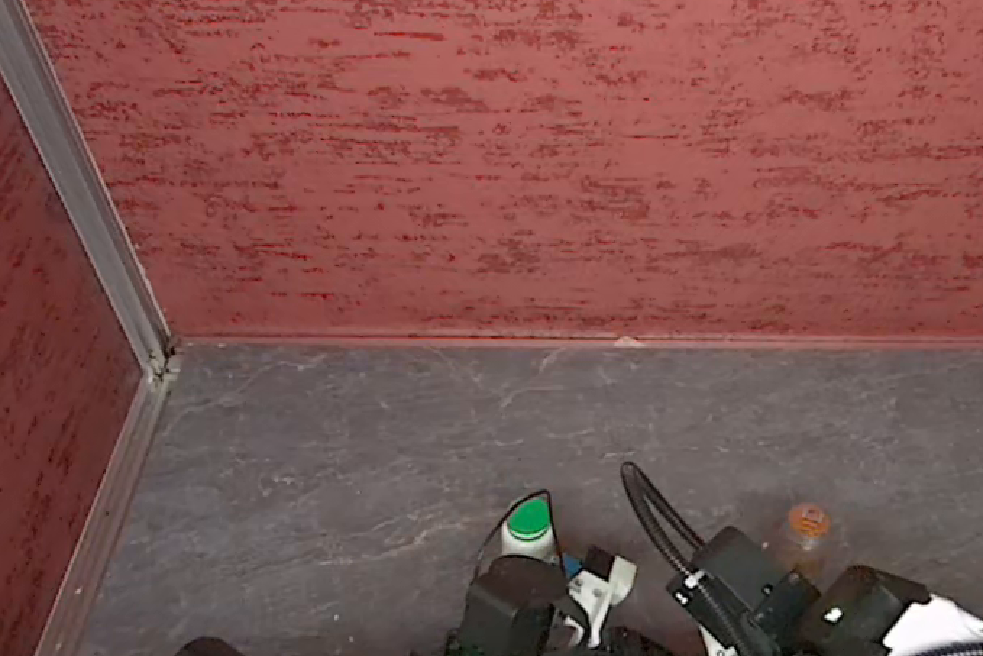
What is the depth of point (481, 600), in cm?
73.0
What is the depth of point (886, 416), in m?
1.178
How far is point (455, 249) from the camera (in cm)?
116.6
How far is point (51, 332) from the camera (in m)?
1.061
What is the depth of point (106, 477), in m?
1.189
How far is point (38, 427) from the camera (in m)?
1.043
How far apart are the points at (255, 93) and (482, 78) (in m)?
0.225
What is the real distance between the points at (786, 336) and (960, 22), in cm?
41.8
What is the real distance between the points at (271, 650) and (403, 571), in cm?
14.4
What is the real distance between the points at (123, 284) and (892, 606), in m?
0.967
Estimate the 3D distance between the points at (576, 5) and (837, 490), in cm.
54.5
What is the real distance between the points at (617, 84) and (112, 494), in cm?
71.0
